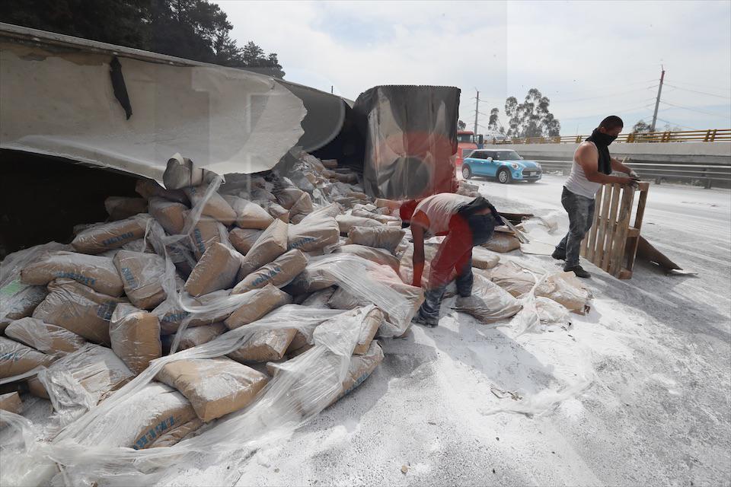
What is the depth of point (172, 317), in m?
1.960
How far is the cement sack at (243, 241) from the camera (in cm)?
247.7
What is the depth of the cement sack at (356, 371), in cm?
188.4
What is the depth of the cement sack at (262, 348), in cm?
183.3
